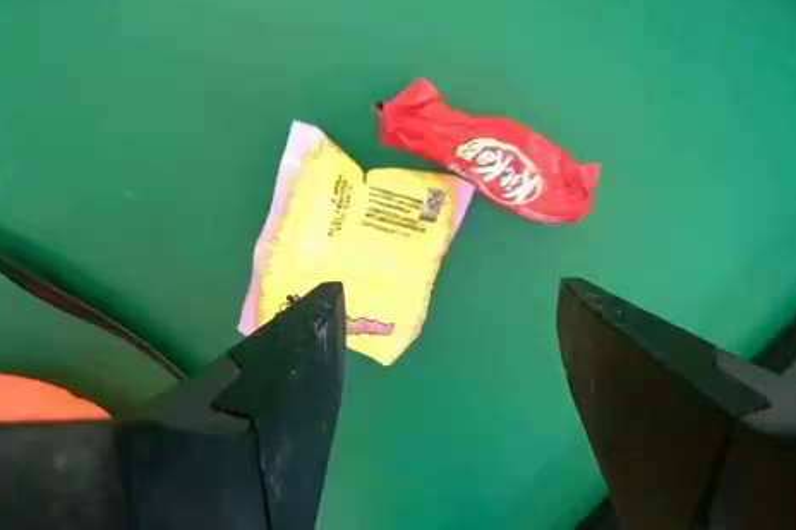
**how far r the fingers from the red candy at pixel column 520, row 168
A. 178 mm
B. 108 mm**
B

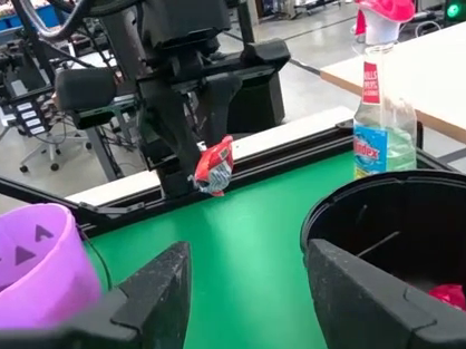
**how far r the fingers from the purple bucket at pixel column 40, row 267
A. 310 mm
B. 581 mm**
A

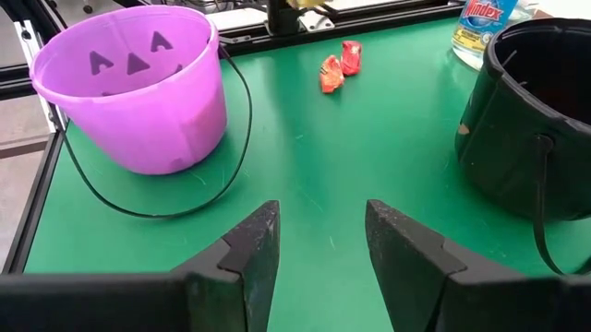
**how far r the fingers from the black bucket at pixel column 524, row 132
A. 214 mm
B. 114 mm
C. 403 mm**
A

